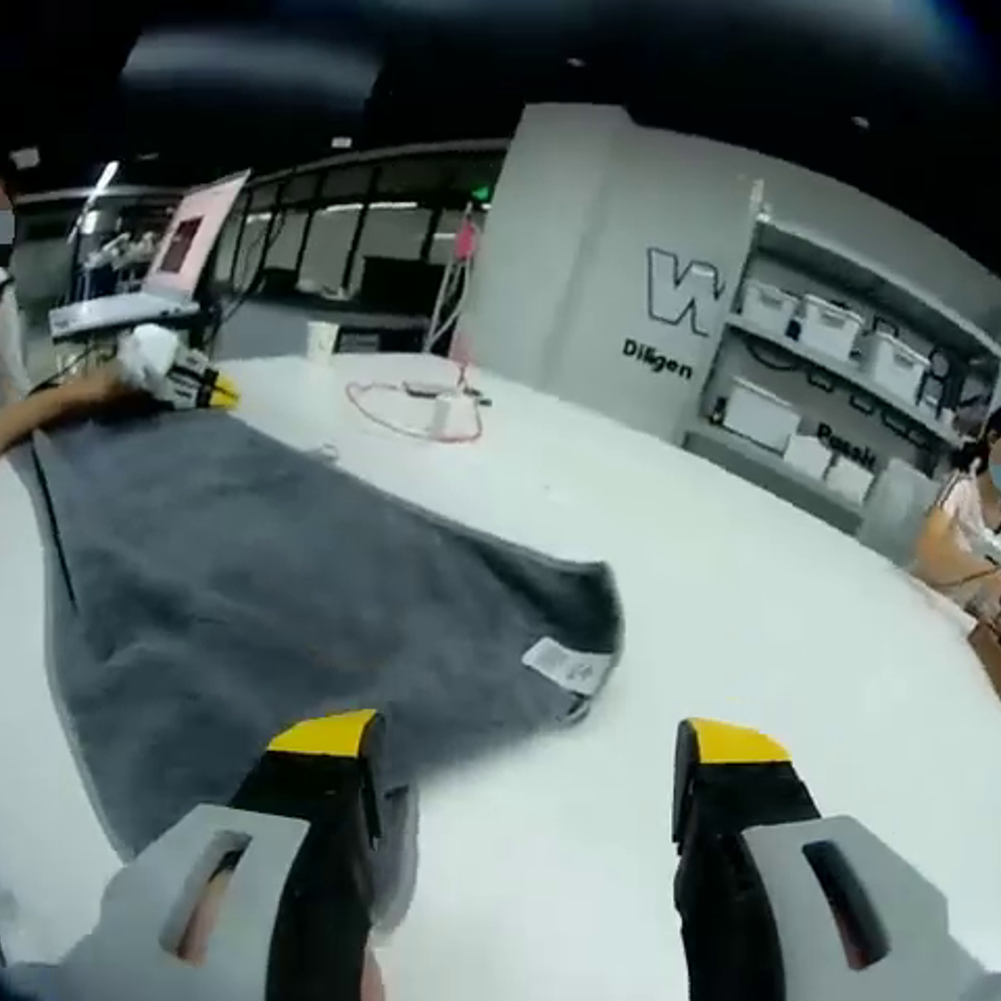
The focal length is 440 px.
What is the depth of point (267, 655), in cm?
20.1
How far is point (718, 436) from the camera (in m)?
1.990
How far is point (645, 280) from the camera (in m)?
2.319
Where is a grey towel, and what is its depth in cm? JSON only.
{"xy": [284, 584], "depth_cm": 25.2}
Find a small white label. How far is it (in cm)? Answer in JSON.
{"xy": [566, 666], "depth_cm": 26.1}
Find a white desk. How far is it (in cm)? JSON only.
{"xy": [806, 626], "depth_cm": 40.1}
